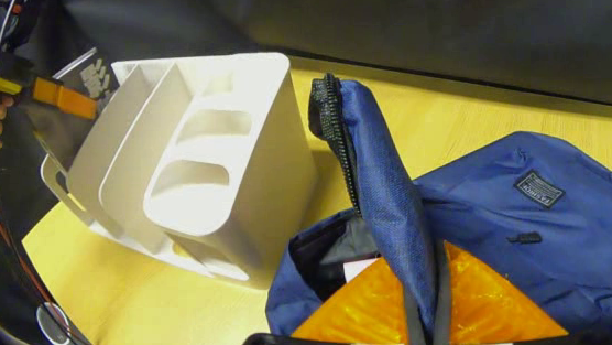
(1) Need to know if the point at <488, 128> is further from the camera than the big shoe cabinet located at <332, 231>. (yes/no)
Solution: not in this picture
(2) How far off is the point at <244, 260> from whoever took this picture, in cm?
Solution: 31
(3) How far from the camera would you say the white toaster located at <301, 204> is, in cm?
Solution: no white toaster in this image
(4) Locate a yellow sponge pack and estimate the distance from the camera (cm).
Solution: no yellow sponge pack visible
(5) Straight-line distance, the point at <187, 121> to the point at <288, 38>, in cm?
Solution: 34
(6) How far apart, point to point, are the point at <361, 201> and the blue schoolbag located at <568, 230>, in cm?
Solution: 28
